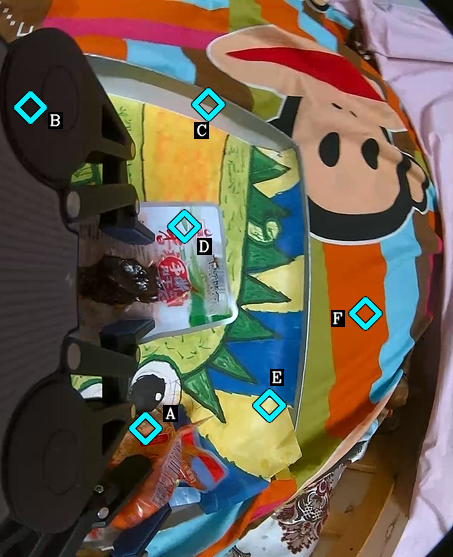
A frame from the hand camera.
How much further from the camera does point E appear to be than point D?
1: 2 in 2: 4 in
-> 1
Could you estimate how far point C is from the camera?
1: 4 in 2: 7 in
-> 2
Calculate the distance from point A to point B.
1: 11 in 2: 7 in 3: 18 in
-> 2
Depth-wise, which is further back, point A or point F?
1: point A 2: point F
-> 2
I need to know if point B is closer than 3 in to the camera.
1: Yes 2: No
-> 1
